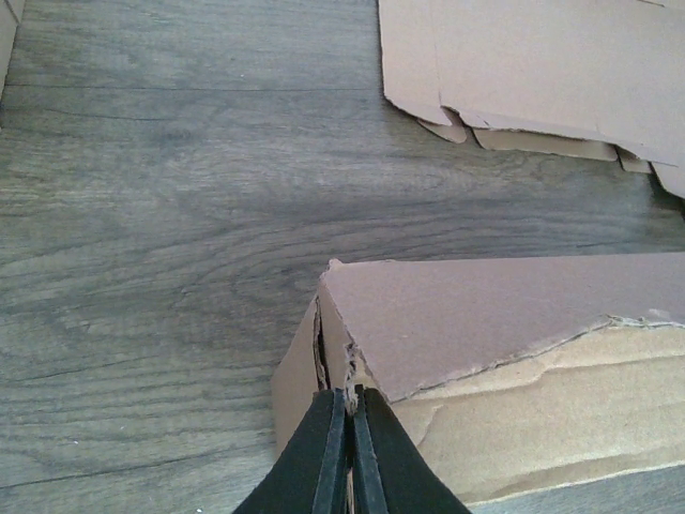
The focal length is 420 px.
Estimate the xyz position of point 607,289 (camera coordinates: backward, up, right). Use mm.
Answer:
(-127, -9, 79)

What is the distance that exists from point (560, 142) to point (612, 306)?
35.0cm

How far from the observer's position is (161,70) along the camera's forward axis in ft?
1.177

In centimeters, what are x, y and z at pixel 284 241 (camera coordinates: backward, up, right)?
(-32.5, 1.5, -4.8)

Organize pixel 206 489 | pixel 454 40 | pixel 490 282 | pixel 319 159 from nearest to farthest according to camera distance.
1. pixel 490 282
2. pixel 206 489
3. pixel 319 159
4. pixel 454 40

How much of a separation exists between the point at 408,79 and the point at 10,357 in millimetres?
393

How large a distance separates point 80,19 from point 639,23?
0.658 m

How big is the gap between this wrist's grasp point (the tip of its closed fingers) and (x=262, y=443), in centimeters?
20.0

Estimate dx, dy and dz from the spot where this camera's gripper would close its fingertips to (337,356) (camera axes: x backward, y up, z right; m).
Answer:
(-0.008, 0.011, -0.003)

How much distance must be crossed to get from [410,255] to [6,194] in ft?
0.979

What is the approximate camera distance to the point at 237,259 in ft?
1.019

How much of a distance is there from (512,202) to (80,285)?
359 millimetres

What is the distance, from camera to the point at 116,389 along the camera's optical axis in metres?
0.261

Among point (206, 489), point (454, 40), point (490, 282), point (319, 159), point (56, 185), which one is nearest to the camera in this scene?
point (490, 282)

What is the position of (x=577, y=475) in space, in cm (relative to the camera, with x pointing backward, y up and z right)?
(-12.6, -6.6, 7.0)

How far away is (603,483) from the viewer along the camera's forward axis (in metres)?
0.310

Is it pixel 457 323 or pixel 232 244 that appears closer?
pixel 457 323

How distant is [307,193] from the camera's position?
34.5 cm

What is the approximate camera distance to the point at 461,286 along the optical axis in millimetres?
120

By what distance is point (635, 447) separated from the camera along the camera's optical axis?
13.3 centimetres

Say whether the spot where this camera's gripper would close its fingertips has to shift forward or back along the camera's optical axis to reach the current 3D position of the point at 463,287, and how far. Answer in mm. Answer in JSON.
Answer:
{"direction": "forward", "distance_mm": 24}

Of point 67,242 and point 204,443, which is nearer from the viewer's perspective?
point 204,443

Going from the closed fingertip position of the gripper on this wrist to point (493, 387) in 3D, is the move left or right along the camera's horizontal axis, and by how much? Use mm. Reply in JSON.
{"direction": "right", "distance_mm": 46}

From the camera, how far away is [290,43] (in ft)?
1.327

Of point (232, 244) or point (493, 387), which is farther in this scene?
point (232, 244)

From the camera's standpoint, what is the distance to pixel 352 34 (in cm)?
42.9

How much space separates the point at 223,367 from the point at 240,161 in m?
0.165
